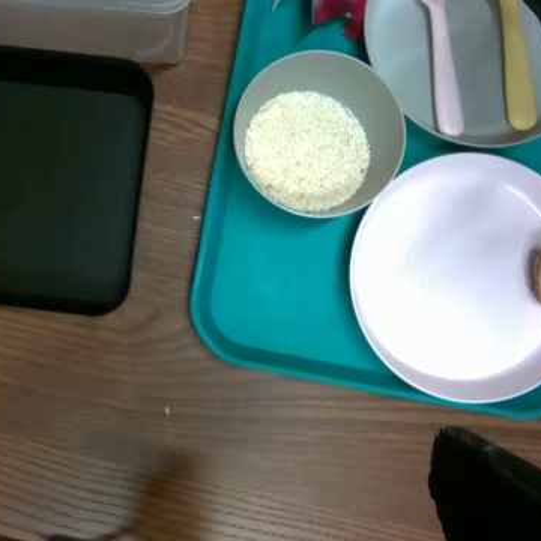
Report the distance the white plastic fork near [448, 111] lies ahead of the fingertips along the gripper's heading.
13 inches
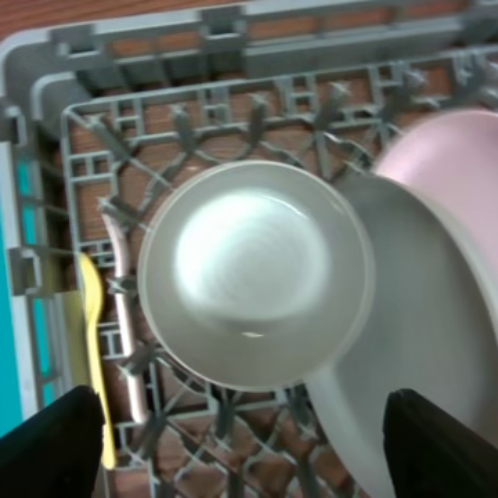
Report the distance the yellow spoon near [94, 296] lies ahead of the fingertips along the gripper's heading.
8 inches
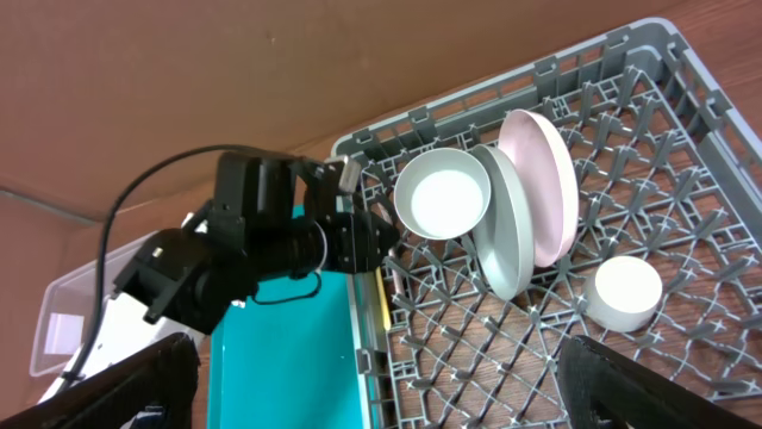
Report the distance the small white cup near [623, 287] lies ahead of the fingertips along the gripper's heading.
10 inches
